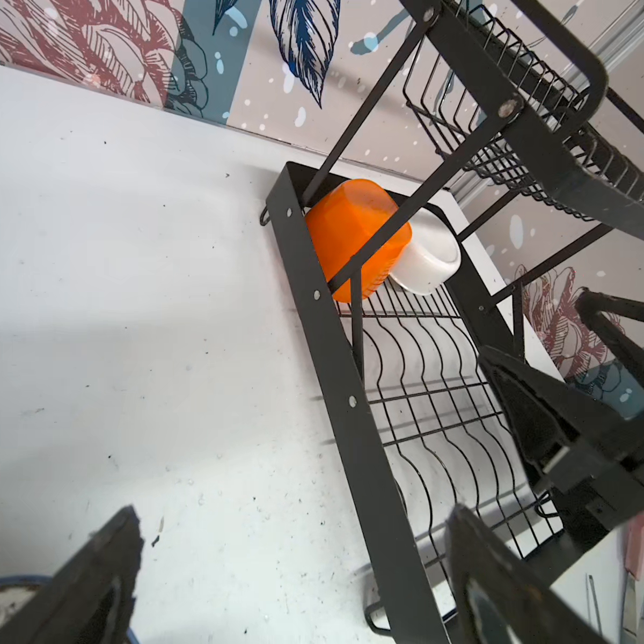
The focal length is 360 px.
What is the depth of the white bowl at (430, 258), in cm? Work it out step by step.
Physical size ~ 10.0 cm
Edge pixels: (415, 293), (443, 222)
Size in pixels = sqrt((443 - 415)**2 + (293 - 222)**2) = 76 px
Depth = focal length * physical size / size in pixels = 360 * 10.0 / 76 = 47.4 cm
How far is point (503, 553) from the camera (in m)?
0.073
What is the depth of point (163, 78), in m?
0.455
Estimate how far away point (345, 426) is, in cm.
29.4
